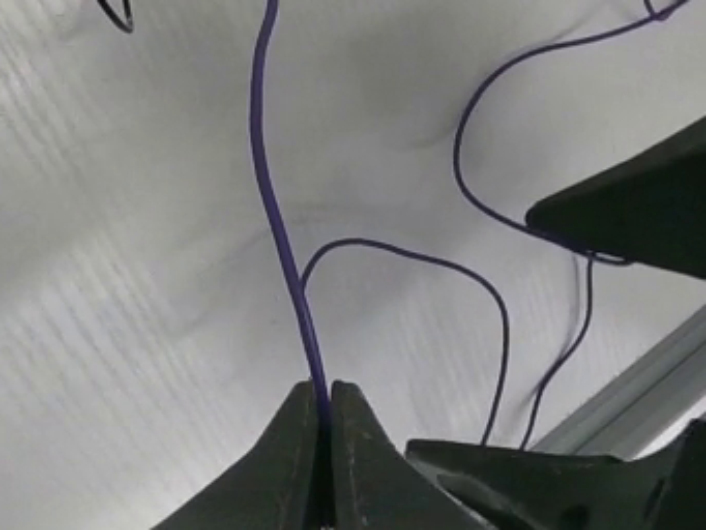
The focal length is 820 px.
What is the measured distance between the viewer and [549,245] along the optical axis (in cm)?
28.6

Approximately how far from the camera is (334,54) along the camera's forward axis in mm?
227

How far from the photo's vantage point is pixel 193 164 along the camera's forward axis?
212 millimetres

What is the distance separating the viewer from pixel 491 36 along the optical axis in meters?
0.254

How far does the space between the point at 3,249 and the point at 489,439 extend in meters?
0.179

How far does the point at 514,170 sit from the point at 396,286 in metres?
0.057

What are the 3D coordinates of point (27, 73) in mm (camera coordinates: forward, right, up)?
(187, -77, 44)

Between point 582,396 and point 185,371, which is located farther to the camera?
point 582,396

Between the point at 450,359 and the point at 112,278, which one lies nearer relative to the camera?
the point at 112,278

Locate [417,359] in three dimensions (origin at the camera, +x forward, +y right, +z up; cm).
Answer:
(26.4, 1.9, -3.1)

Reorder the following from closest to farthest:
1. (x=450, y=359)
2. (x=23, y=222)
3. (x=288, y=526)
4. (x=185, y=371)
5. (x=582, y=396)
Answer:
(x=288, y=526), (x=23, y=222), (x=185, y=371), (x=450, y=359), (x=582, y=396)

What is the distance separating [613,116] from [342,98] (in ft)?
0.361

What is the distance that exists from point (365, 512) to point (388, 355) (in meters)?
0.173

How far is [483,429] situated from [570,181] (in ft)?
0.303

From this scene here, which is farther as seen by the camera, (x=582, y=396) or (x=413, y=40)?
(x=582, y=396)

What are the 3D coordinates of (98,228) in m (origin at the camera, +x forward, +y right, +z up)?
(0.202, -0.066, 0.009)

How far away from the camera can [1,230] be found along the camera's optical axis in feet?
0.623

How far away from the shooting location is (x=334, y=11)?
22.5 cm

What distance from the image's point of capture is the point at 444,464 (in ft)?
0.708

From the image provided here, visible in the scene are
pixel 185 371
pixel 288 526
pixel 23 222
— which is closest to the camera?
pixel 288 526

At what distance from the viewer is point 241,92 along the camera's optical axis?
0.705 ft

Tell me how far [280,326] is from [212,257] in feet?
0.099

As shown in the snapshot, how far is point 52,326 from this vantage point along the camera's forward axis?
0.658ft
